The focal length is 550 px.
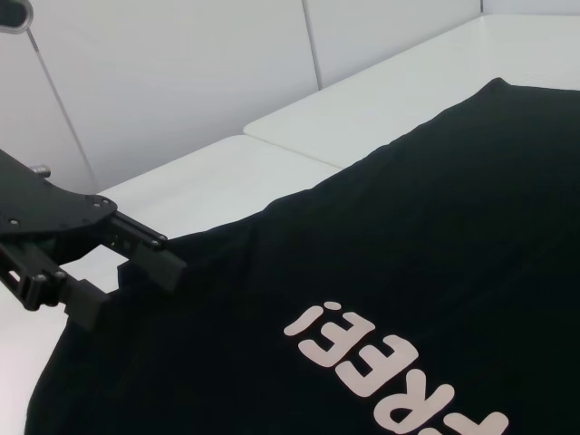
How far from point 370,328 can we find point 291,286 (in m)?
0.087

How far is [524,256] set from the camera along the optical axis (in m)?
0.431

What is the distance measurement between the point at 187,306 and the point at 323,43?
1.890 feet

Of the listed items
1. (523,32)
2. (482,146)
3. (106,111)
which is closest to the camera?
(482,146)

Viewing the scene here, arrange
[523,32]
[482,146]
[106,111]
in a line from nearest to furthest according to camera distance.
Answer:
[482,146], [106,111], [523,32]

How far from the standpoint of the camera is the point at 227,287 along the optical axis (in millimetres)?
480

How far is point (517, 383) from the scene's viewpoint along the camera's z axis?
0.333m

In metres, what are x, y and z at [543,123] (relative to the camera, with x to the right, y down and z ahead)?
(0.275, -0.106, 0.615)

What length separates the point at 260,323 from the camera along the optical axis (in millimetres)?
435

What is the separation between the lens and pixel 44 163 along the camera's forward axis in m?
0.721

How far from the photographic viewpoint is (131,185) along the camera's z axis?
2.437 feet

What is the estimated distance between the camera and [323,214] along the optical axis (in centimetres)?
55.4

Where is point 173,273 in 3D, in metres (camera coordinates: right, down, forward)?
(-0.096, 0.043, 0.434)

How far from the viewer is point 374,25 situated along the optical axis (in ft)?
3.072

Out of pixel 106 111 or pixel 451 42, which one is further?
pixel 451 42

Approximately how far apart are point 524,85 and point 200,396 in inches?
22.77

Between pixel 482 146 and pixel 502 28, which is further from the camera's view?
pixel 502 28

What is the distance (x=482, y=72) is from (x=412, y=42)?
227 mm

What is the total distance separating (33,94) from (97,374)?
16.58 inches

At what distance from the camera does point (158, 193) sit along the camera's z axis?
0.698 metres

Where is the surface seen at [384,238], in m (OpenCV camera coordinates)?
(0.080, 0.018, 0.496)

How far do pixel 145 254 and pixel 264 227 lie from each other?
0.484ft
